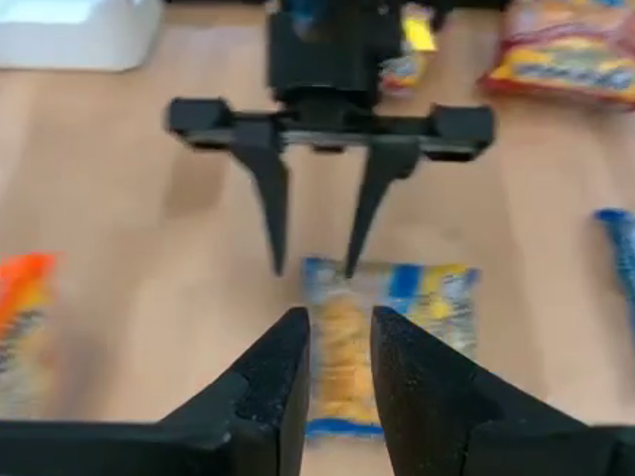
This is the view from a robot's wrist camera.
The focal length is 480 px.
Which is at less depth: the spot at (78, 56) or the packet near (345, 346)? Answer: packet near (345, 346)
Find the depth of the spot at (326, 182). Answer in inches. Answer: 15.9
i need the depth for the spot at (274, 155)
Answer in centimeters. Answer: 26.2
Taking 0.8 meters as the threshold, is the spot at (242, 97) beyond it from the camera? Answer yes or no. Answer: no
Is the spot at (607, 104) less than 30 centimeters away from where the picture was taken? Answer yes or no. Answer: no
